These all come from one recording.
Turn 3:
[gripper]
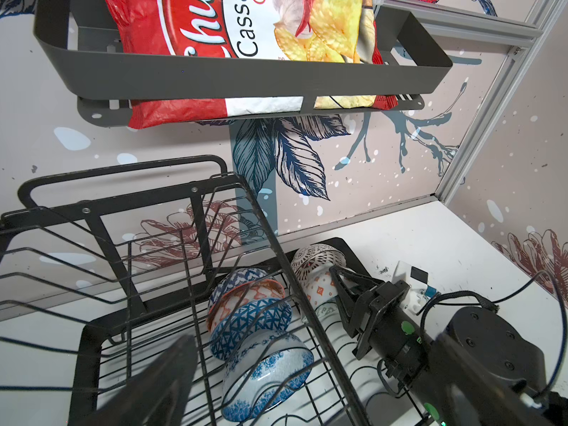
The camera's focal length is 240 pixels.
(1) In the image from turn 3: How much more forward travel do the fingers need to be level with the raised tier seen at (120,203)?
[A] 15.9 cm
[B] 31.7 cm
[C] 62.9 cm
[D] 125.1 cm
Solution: A
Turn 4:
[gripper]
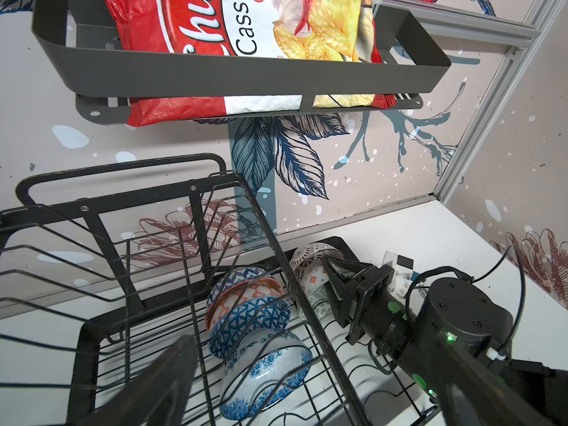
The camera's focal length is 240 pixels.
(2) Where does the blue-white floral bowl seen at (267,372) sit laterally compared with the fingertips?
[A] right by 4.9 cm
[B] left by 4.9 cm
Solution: B
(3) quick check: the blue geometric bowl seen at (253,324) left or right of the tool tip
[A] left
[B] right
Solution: A
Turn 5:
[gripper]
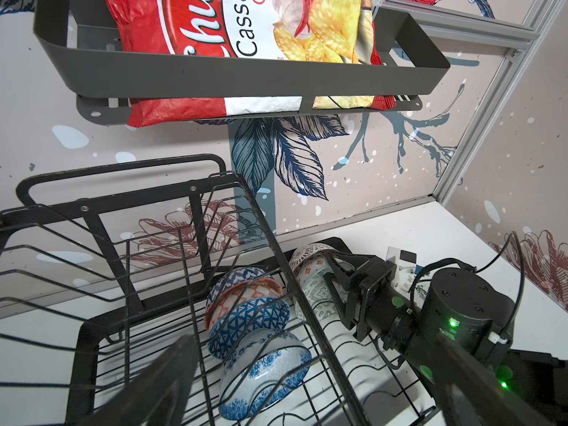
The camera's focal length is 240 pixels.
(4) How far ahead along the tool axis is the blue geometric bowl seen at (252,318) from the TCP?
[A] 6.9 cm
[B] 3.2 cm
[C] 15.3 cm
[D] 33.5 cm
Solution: C
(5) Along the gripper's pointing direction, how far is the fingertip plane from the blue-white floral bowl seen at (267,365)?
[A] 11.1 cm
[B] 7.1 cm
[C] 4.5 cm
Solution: A
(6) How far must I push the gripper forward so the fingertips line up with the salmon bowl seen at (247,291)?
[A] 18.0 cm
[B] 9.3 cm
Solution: A
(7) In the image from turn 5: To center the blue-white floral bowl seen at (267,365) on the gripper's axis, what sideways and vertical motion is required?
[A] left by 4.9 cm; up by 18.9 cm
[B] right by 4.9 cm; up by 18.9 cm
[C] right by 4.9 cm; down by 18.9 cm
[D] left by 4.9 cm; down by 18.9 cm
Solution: D
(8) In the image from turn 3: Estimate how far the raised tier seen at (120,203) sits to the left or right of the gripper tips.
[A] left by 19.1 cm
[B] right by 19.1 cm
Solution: A
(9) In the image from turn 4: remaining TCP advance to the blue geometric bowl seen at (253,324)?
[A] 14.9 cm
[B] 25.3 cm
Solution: A
